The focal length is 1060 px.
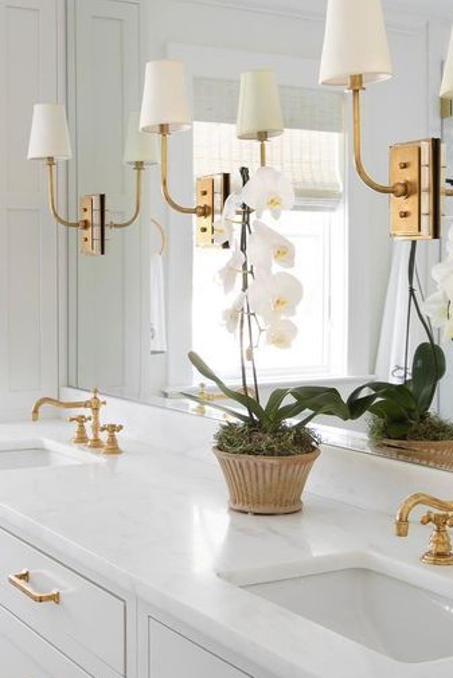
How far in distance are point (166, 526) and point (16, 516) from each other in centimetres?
30

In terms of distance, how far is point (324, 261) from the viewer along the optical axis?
2168mm

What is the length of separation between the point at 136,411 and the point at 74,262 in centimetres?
64

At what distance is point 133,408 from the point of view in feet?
9.76

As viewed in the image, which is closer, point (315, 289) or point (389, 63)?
point (389, 63)

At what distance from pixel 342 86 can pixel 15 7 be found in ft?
5.30

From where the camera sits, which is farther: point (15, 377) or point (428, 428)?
point (15, 377)

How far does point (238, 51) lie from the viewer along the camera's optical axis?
2402mm

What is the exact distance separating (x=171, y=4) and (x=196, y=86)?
29cm

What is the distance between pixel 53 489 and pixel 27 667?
1.26 ft

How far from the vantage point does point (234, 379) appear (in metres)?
2.47

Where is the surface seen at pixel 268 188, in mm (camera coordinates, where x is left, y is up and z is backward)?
(-79, 287, -2047)

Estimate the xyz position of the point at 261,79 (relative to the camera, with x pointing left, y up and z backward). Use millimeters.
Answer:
(-74, 549, -2282)

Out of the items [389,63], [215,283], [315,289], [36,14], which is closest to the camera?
[389,63]

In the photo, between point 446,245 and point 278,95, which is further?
point 278,95

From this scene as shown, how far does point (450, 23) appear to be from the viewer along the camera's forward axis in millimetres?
1773

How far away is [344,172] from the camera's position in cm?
212

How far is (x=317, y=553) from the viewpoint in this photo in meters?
1.66

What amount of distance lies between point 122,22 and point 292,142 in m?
0.99

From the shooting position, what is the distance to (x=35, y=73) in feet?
10.9

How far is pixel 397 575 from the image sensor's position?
159 cm

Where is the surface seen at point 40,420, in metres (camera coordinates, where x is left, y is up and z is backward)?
(0.59, -0.26, -3.32)

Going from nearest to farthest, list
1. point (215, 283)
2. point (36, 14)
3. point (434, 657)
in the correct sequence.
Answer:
point (434, 657) → point (215, 283) → point (36, 14)
